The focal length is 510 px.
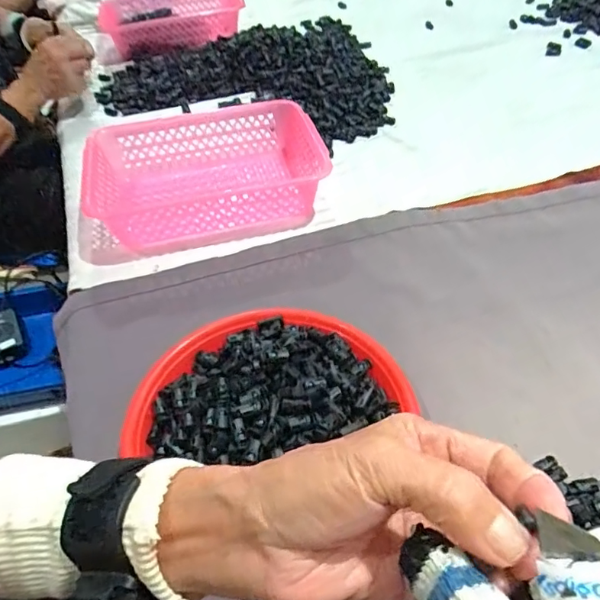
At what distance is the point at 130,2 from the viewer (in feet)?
4.014

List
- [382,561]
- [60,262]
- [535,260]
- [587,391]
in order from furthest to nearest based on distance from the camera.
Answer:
[60,262], [535,260], [587,391], [382,561]

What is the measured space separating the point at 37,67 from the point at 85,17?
43.9cm

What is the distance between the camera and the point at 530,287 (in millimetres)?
604

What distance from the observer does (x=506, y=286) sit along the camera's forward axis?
1.999 ft

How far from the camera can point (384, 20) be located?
47.33 inches

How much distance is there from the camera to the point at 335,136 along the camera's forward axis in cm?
83.2

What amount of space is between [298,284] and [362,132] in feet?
1.184

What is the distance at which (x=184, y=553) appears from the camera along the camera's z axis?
0.213m

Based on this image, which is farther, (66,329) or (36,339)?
(36,339)

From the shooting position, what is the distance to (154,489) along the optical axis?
0.225 m

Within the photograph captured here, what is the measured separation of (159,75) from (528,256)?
769mm

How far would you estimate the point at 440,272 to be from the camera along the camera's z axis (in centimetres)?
61.9

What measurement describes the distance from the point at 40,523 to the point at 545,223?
65.8 cm

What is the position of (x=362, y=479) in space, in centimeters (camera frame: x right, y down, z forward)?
(2.2, 6.2, 17.5)

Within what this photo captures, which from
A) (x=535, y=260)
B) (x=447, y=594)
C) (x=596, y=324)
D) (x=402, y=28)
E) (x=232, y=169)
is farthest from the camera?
(x=402, y=28)

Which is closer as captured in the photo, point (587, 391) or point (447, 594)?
point (447, 594)

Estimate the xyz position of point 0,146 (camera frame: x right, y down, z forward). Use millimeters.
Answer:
(-507, -259, 857)

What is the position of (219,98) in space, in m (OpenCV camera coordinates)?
(-0.152, -0.381, 0.957)

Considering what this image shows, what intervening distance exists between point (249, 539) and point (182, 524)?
37 millimetres

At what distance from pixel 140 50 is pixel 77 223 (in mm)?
626

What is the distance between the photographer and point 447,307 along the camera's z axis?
589 mm

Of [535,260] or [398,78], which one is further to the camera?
[398,78]
